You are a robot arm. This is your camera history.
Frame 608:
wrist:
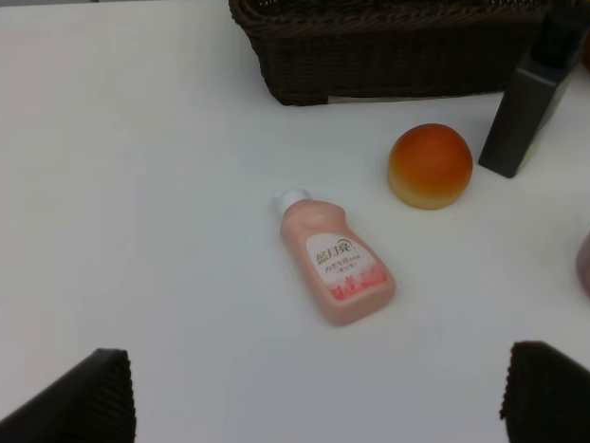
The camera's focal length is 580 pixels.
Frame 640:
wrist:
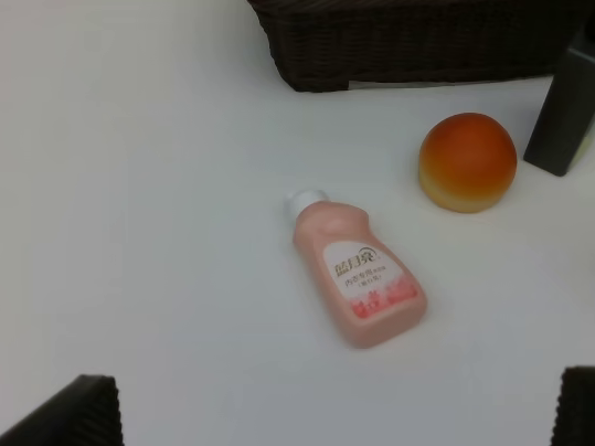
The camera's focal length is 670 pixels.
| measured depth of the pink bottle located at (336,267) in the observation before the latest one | 409 mm |
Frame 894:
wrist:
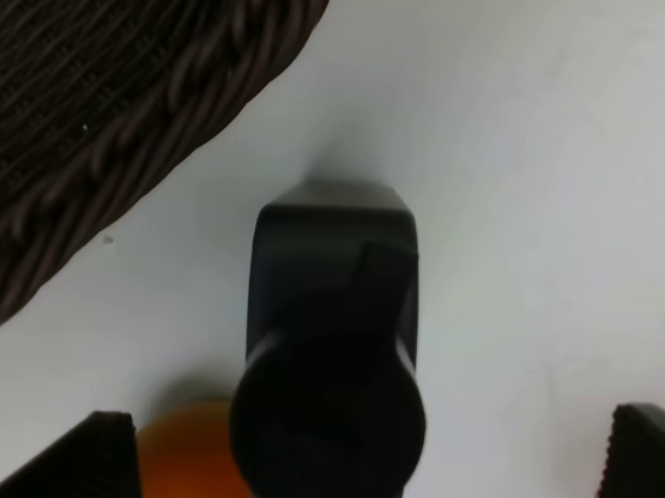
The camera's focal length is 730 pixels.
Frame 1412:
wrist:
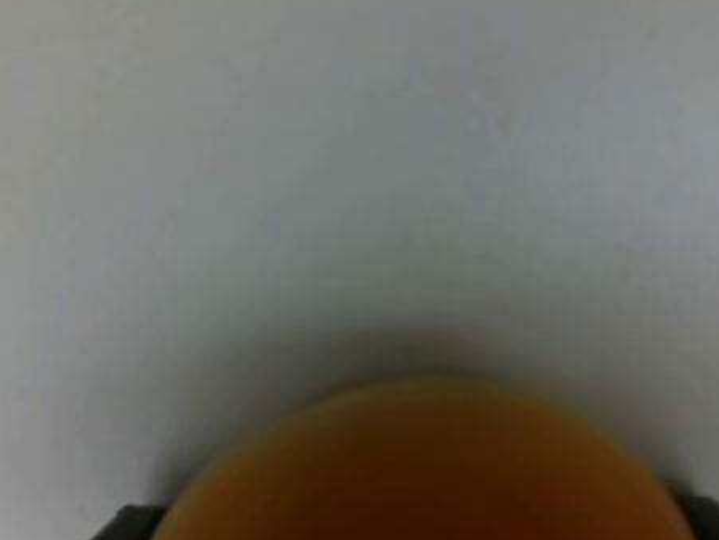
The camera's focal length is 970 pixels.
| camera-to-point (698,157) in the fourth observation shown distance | 126 mm |
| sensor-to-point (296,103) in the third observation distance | 264 mm |
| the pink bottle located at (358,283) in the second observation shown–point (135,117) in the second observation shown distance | 238 mm |
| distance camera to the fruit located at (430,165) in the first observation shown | 448 mm |
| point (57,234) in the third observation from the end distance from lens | 468 mm |
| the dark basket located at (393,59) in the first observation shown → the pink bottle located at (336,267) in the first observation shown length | 210 mm |
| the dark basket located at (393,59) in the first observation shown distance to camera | 509 mm |
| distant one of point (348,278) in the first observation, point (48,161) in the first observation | point (48,161) in the first observation |
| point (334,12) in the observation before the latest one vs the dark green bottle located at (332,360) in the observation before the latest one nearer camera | the dark green bottle located at (332,360) in the observation before the latest one |
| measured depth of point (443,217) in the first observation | 473 mm |
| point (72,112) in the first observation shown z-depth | 538 mm |
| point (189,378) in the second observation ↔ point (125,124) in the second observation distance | 220 mm |
